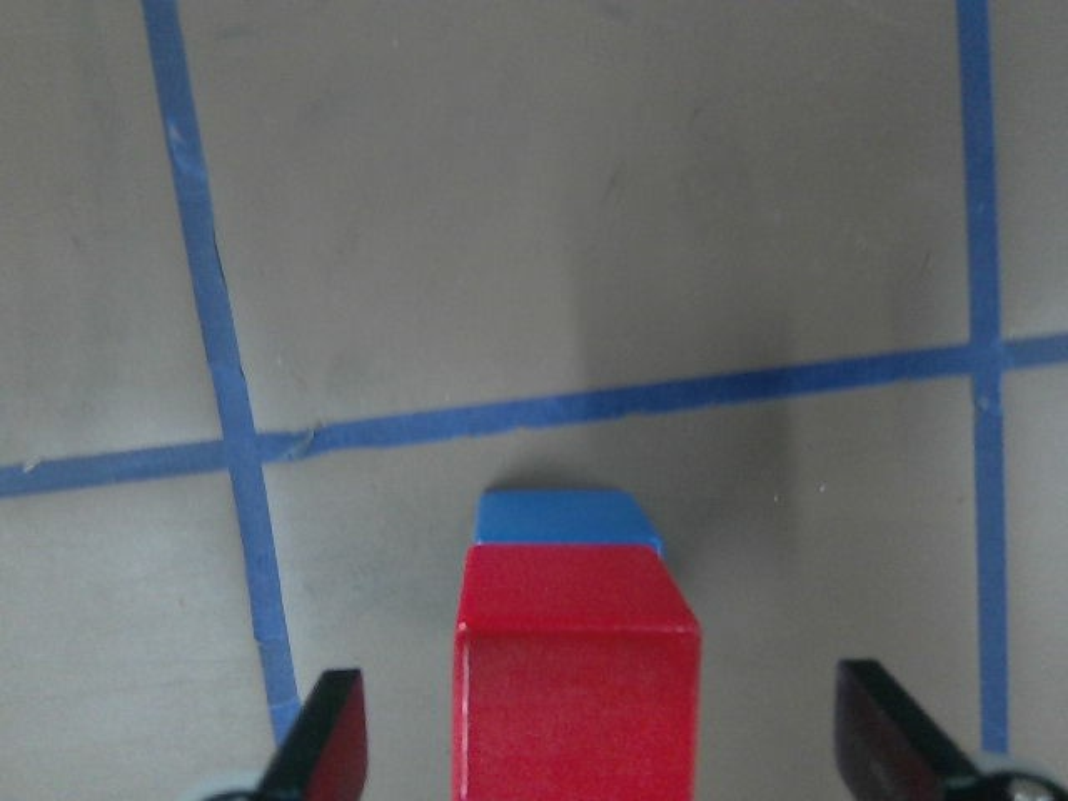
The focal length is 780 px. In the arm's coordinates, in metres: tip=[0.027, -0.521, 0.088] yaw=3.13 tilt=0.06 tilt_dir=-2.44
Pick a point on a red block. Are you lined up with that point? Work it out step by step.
Red block: pixel (576, 634)
Where the gripper would land: (594, 679)
Offset right in the picture ≈ -0.004 m
Offset up in the picture ≈ 0.012 m
Picture right, in the arm's axes = (cos(yaw), sin(yaw)) = (cos(3.13), sin(3.13)) = (-1.000, 0.012)
Picture up, in the arm's axes = (-sin(yaw), cos(yaw)) = (-0.012, -1.000)
Move = offset right × picture right + offset up × picture up = -0.004 × (-1.000, 0.012) + 0.012 × (-0.012, -1.000) = (0.004, -0.012) m
Goal = tip + move = (0.027, -0.521) + (0.004, -0.012) = (0.031, -0.533) m
Length of the move = √(0.004² + (-0.012)²) = 0.013 m
Lined up (within 0.02 m)? 0.013 < 0.02, so yes
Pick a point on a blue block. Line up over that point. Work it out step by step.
Blue block: pixel (513, 516)
Where the gripper would land: (594, 679)
Offset right in the picture ≈ -0.016 m
Offset up in the picture ≈ 0.022 m
Picture right, in the arm's axes = (cos(yaw), sin(yaw)) = (cos(3.13), sin(3.13)) = (-1.000, 0.012)
Picture up, in the arm's axes = (-sin(yaw), cos(yaw)) = (-0.012, -1.000)
Move = offset right × picture right + offset up × picture up = -0.016 × (-1.000, 0.012) + 0.022 × (-0.012, -1.000) = (0.016, -0.022) m
Goal = tip + move = (0.027, -0.521) + (0.016, -0.022) = (0.043, -0.543) m
Length of the move = √(0.016² + (-0.022)²) = 0.027 m
Already lined up (within 0.02 m)? 0.027 ≥ 0.02, so no
